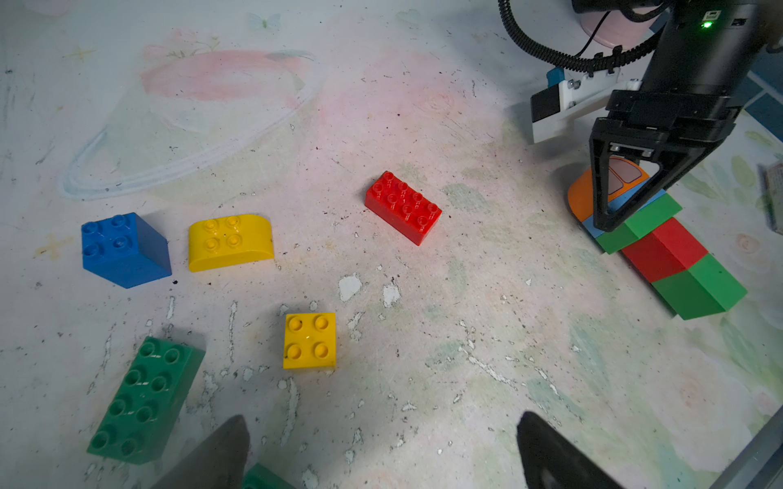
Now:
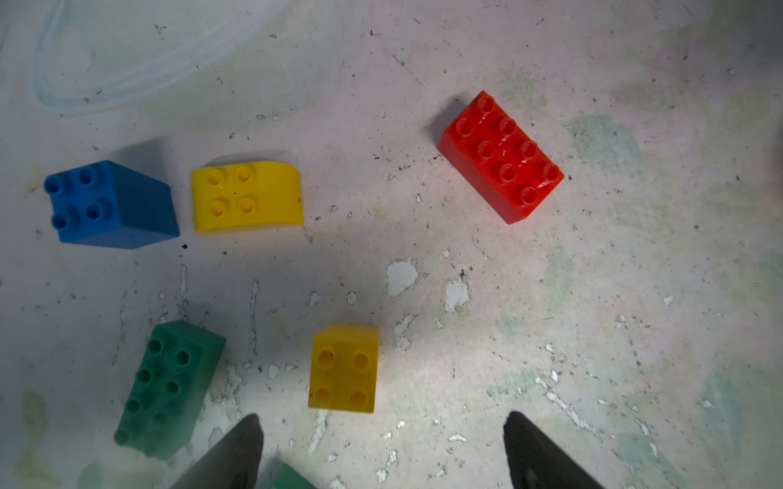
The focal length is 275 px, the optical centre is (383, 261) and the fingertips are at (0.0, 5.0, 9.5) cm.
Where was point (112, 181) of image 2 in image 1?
[135, 225]
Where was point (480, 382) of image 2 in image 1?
[419, 356]
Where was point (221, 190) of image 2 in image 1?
[213, 233]
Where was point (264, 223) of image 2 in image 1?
[246, 254]
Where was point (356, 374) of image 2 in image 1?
[319, 333]
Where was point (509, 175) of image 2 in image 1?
[408, 210]
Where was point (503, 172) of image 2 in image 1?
[405, 210]
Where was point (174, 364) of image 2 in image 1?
[163, 363]
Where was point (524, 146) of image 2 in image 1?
[414, 196]
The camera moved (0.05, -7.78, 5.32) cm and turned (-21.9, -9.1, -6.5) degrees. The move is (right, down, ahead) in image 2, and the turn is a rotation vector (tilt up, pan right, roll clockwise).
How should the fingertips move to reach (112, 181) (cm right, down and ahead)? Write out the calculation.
Same point in image 1: (135, 225)
Lens distortion: small
Corrected for the turn = (135, 225) rotated by (21.9, 9.1, 6.5) degrees = (188, 91)
Disparity in y = 91 - 181 = -90 px
Pixels from centre = 91 - 261 = -170 px
Depth = (focal length * move down - pixels from centre * move ahead) / disparity = (275 * (-7.78) - (-170) * 5.32) / (-90) = (-2139.5 - (-904.4)) / (-90) = -1235.1 / (-90) = 13.7 cm
Right of the camera ~ -13.5 cm
Down from the camera ~ -3.8 cm
Offset = (right, down, depth) - fingertips = (-13.5, -3.8, 13.7) - (0.0, 5.0, 9.5) = (-13.5, -8.8, 4.2) cm
If I closed now, would that point be between the fingertips? no
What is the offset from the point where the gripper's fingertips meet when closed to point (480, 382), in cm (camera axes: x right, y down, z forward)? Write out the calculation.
Same point in image 1: (419, 356)
Lens distortion: small
Corrected for the turn = (419, 356) rotated by (21.9, 9.1, 6.5) degrees = (457, 254)
Disparity in y = 254 - 382 = -128 px
Pixels from centre = 254 - 261 = -7 px
Depth = (focal length * move down - pixels from centre * move ahead) / disparity = (275 * (-7.78) - (-7) * 5.32) / (-128) = (-2139.5 - (-37.24)) / (-128) = -2102.26 / (-128) = 16.4 cm
Right of the camera ~ 5.8 cm
Down from the camera ~ 6.7 cm
Offset = (right, down, depth) - fingertips = (5.8, 6.7, 16.4) - (0.0, 5.0, 9.5) = (5.8, 1.7, 6.9) cm
If I closed now, would that point be between the fingertips? no
